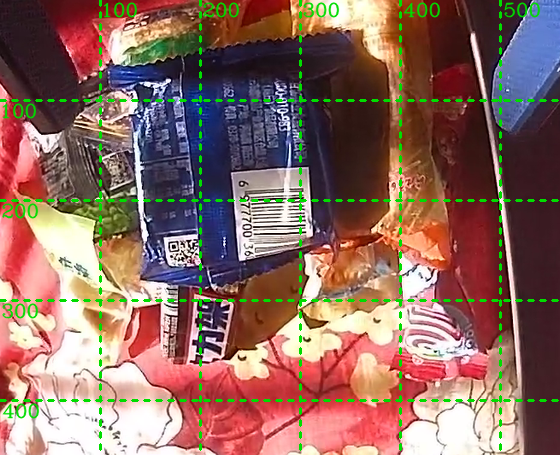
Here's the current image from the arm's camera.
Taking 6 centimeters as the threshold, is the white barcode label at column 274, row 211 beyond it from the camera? yes
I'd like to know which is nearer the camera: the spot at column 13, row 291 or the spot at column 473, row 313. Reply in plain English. The spot at column 473, row 313, by the look of it.
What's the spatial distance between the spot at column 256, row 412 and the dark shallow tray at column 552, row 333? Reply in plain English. roughly 13.2 centimeters
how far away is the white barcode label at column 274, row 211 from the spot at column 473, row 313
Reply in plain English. My estimate is 8.5 centimeters.
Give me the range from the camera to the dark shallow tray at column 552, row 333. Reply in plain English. Depth: 18.8 centimeters.
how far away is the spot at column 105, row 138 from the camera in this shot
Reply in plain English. Somewhere near 18.8 centimeters.
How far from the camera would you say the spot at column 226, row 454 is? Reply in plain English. It's about 23.7 centimeters away.
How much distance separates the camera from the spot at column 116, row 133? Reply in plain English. Its depth is about 18.6 centimeters.
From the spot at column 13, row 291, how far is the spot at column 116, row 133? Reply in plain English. My estimate is 13.0 centimeters.
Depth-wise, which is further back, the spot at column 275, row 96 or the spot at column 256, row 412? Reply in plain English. That's the spot at column 256, row 412.
